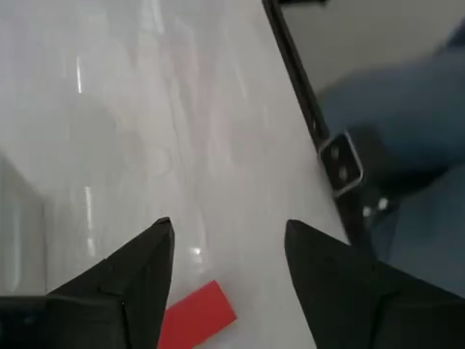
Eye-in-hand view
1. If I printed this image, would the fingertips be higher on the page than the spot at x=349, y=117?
no
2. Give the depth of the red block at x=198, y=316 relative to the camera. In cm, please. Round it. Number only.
22
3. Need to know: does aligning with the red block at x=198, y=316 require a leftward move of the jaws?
yes
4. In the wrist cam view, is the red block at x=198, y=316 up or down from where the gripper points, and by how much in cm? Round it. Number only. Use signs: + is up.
-11
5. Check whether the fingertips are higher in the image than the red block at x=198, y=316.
yes
